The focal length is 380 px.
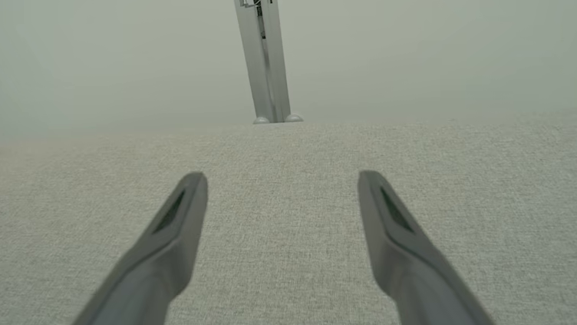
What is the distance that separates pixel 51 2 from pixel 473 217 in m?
0.87

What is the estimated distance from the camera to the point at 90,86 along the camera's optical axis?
2.750ft

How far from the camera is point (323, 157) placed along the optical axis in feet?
1.26

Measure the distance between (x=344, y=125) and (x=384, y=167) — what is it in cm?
10.7

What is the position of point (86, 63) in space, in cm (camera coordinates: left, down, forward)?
(45.0, -22.0, 80.8)

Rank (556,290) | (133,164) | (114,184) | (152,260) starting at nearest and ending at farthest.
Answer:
(152,260)
(556,290)
(114,184)
(133,164)

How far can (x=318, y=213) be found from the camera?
30.9 centimetres

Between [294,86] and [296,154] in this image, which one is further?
[294,86]

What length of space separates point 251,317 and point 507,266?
167 millimetres

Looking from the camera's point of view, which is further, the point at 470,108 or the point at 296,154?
the point at 470,108

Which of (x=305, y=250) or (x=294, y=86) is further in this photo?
(x=294, y=86)

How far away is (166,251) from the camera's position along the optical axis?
80 millimetres

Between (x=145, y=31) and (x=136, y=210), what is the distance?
543 millimetres

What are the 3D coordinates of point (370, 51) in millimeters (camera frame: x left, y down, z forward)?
(-156, -210, 721)

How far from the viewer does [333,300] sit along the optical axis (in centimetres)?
24.0

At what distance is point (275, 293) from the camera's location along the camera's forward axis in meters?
0.25

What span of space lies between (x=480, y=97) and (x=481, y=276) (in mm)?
588

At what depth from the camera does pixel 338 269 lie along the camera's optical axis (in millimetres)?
259

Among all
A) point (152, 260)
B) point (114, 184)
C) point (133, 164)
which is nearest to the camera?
point (152, 260)

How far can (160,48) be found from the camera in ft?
2.53

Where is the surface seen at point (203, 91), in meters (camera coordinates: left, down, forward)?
(0.184, -0.154, 0.808)

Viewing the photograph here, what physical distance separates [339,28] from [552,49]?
376 millimetres

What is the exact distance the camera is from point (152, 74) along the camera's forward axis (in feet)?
2.63
